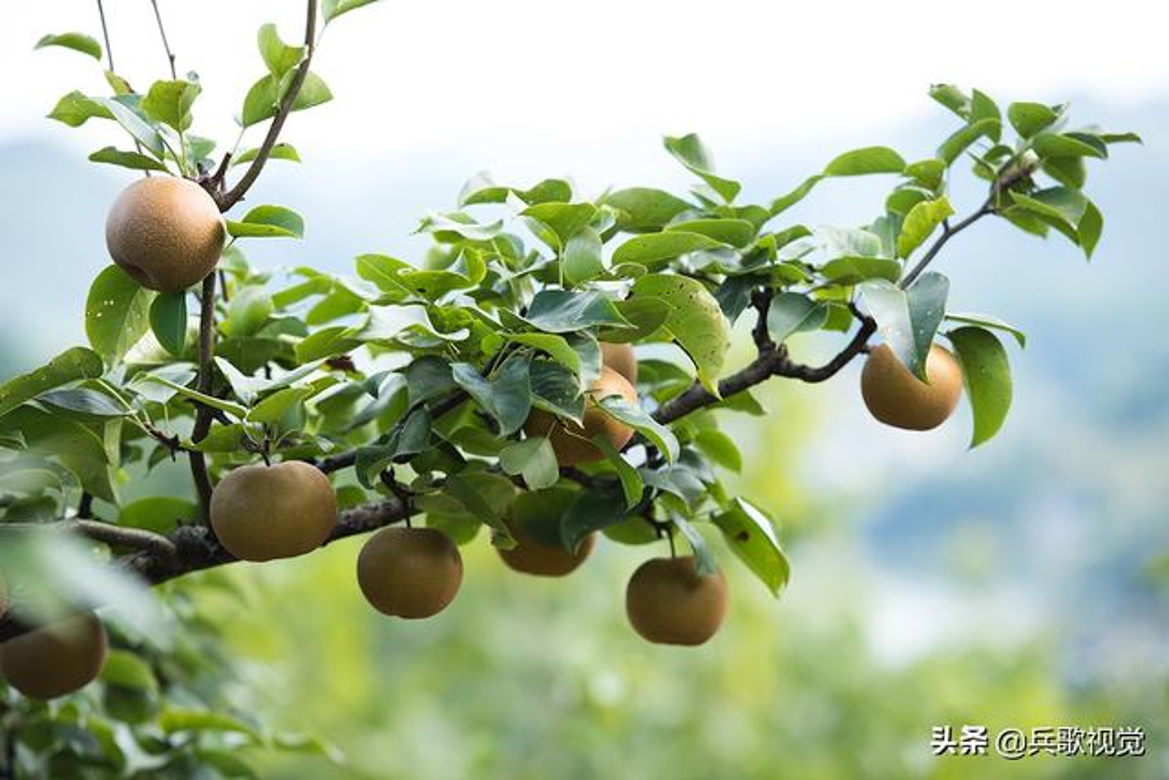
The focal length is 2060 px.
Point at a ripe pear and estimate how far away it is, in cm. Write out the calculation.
Position in the image: (273, 510)
Opposite edges: (212, 519), (335, 503)
Size in pixels = √((335 - 212)² + (519 - 503)²) = 124 px
Physical size ≈ 7.9 cm
Depth = focal length × physical size / size in pixels = 2060 × 7.9 / 124 = 131.2 cm
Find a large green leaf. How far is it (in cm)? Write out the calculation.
Position in the image: (983, 379)
Opposite edges: (972, 326), (992, 435)
Size in pixels = √((992 - 972)² + (435 - 326)²) = 111 px
Physical size ≈ 7.7 cm
Depth = focal length × physical size / size in pixels = 2060 × 7.7 / 111 = 142.9 cm
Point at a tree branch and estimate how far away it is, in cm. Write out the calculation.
Position in the image: (205, 390)
Opposite edges: (203, 519), (212, 271)
Size in pixels = √((212 - 203)² + (519 - 271)²) = 248 px
Physical size ≈ 16.3 cm
Depth = focal length × physical size / size in pixels = 2060 × 16.3 / 248 = 135.4 cm
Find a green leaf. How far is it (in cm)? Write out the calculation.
Position in the image: (844, 168)
Opposite edges: (768, 210), (895, 152)
Size in pixels = √((895 - 768)² + (210 - 152)²) = 140 px
Physical size ≈ 10.4 cm
Depth = focal length × physical size / size in pixels = 2060 × 10.4 / 140 = 153.0 cm
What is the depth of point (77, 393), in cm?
135.1
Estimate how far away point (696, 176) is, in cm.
151.0
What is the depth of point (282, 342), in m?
1.514
